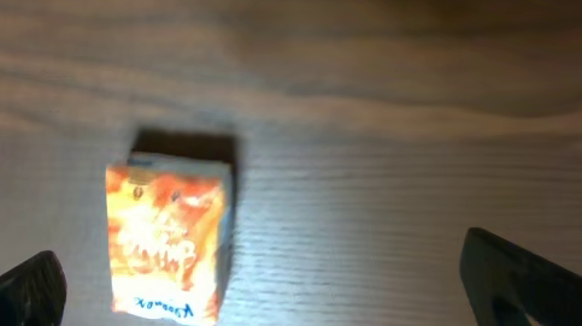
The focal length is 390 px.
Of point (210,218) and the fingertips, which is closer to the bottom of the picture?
the fingertips

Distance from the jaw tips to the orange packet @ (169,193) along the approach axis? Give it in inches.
about 2.6 inches

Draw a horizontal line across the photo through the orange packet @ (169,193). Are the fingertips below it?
yes

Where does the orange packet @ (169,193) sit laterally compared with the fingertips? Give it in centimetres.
3.4 centimetres to the left

